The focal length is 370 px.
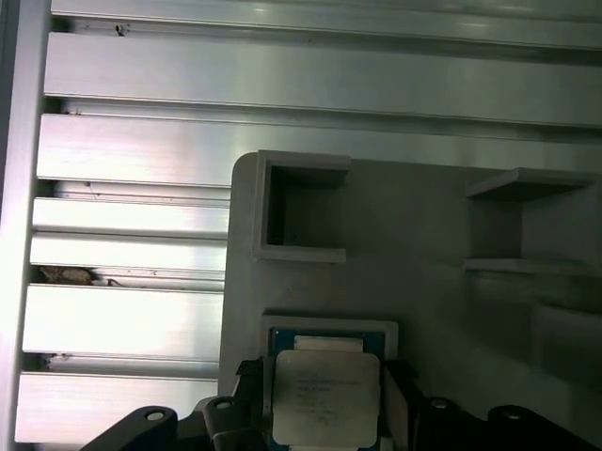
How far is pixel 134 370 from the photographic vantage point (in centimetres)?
16.9

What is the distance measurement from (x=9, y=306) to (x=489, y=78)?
251 mm

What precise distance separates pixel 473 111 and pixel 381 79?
48mm

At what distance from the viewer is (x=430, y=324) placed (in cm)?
16.7

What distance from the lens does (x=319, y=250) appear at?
0.426ft

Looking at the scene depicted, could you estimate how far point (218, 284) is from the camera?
0.563ft

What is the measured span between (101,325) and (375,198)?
13.8 centimetres

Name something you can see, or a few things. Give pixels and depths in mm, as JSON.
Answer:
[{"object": "cpu", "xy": [324, 399], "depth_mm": 150}, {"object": "grey fixture tray", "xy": [441, 235], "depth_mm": 169}]

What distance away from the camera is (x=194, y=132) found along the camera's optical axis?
175 mm

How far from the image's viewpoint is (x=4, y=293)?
0.550 feet

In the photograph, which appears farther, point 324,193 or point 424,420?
point 324,193

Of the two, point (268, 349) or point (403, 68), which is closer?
point (268, 349)

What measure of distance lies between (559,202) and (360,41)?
0.115 metres

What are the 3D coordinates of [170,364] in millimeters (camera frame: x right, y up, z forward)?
(-60, -61, 169)

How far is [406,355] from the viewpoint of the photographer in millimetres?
166

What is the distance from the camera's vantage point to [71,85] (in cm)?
17.4

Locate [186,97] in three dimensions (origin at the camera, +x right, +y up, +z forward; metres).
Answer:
(-0.054, 0.063, 0.176)

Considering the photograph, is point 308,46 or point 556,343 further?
point 308,46
